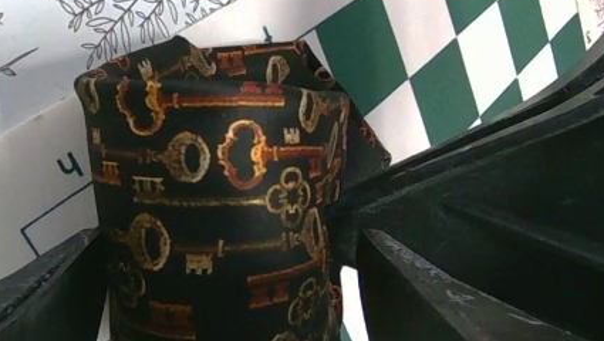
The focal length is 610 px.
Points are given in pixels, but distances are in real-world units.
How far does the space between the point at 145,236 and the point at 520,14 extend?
23.3 centimetres

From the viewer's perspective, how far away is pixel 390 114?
0.749 feet

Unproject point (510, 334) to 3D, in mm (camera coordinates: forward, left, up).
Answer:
(86, -28, -22)

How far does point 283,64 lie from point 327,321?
0.253 ft

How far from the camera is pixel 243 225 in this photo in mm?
122

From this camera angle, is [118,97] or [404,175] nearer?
[118,97]

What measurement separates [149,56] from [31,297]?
0.075 meters

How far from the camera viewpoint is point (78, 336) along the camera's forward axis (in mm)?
120

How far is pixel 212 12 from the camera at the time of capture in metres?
0.172

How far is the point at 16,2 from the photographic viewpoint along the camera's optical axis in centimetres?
13.3

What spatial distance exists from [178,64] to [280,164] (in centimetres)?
5.2

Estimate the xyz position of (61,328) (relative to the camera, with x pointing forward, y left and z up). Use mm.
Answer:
(108, 44, -29)

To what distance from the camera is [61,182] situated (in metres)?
0.143

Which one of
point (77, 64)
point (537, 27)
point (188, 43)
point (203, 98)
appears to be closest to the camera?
point (203, 98)

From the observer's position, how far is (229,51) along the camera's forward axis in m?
0.171

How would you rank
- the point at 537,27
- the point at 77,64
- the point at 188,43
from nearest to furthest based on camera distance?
1. the point at 77,64
2. the point at 188,43
3. the point at 537,27

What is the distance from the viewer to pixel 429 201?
6.12 inches

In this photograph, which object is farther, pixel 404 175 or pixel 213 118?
pixel 404 175

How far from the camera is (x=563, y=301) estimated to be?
153 mm

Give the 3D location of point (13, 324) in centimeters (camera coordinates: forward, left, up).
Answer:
(8.5, 4.2, -2.3)

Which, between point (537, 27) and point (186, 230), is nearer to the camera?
point (186, 230)

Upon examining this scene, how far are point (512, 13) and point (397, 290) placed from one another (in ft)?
0.690
